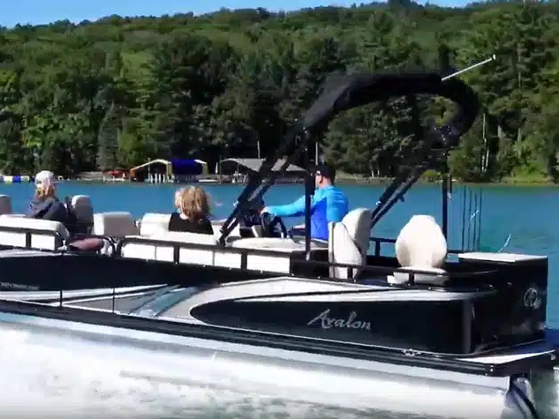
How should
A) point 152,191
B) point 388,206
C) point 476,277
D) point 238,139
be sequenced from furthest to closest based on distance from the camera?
1. point 238,139
2. point 152,191
3. point 388,206
4. point 476,277

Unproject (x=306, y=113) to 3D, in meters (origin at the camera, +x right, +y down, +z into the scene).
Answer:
(0.21, -0.73, 8.88)

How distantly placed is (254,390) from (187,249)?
1.27 m

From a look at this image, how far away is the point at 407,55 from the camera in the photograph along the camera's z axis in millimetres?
77003

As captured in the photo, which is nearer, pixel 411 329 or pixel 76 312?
pixel 411 329

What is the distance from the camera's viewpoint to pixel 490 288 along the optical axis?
8.42 m

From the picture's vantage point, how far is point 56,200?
35.6 feet

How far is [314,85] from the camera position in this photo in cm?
7631

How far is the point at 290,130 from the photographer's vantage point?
892 cm

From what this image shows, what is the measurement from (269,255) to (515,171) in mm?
65579

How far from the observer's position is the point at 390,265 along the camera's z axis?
10.1 meters

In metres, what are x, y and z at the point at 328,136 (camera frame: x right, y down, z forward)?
(2.90, -4.29, 68.56)

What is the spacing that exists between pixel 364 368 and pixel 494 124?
226 ft

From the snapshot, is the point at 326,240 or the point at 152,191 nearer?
the point at 326,240

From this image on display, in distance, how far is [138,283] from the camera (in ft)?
32.1

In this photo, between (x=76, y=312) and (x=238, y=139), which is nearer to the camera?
(x=76, y=312)

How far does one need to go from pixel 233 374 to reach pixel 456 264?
2025mm

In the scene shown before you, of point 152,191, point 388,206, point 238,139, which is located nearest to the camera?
point 388,206

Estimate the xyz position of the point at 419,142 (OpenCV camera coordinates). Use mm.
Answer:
(1169, -559, 9750)

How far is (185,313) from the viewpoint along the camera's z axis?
9508mm

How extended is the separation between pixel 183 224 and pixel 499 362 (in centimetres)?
319

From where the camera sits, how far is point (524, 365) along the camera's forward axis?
820 cm

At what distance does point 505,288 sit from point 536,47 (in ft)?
232
